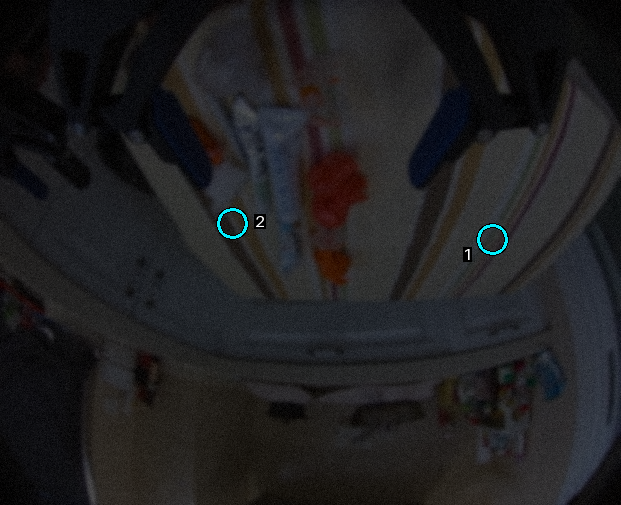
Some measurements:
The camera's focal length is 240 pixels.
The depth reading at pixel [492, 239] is 31.1 centimetres.
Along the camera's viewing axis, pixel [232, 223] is 32.9 centimetres out.
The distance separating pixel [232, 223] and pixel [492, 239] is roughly 41.3 centimetres.
